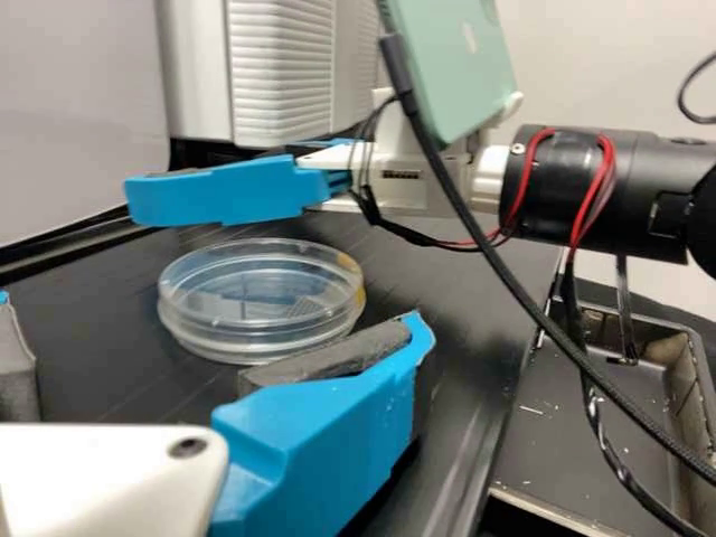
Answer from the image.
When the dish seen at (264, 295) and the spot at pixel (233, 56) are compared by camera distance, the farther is the spot at pixel (233, 56).
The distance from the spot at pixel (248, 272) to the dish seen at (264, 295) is 2.5 cm.
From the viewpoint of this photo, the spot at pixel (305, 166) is 27.2 cm away.
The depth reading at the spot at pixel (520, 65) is 62.2 cm.
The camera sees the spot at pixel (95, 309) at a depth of 23.4 cm.
